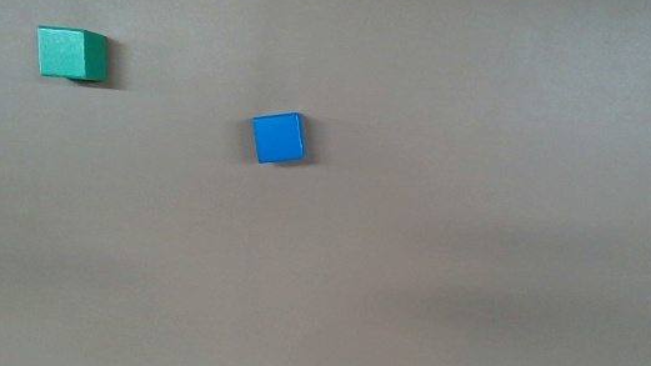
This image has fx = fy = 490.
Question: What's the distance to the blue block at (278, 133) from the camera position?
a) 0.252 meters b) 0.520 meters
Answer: b

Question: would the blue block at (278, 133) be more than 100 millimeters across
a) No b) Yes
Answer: a

